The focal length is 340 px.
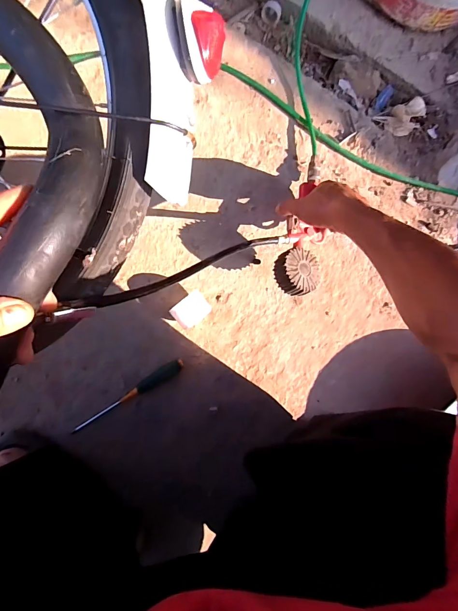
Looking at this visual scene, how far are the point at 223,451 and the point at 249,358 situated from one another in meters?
0.171

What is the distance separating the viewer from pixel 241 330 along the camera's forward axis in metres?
0.596

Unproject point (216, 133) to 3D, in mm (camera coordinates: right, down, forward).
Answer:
(-22, -297, 582)

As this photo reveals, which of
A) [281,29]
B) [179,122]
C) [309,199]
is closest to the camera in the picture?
[179,122]

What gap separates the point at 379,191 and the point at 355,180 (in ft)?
0.166

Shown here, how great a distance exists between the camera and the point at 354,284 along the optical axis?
61.7 centimetres

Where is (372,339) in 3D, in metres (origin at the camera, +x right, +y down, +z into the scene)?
(0.261, 0.062, 0.614)

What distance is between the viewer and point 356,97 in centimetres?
63.4

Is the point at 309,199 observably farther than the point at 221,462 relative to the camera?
No

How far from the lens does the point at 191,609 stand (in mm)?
272

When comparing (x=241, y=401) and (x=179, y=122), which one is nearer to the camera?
(x=179, y=122)

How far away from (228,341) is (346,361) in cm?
22.3

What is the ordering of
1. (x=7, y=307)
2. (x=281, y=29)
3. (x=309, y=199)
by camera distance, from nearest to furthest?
1. (x=7, y=307)
2. (x=309, y=199)
3. (x=281, y=29)

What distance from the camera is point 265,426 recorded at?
23.45 inches

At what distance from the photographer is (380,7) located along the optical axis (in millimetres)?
578

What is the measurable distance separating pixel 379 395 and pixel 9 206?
2.055 feet

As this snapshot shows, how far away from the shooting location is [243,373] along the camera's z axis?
0.595 m

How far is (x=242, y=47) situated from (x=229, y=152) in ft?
0.616

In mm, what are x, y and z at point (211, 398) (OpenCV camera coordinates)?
(-31, 166, 599)

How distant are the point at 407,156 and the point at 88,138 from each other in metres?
0.598

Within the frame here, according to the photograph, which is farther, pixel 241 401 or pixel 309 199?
pixel 241 401

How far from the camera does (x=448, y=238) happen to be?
0.629 m

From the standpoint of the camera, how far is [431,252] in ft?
1.039
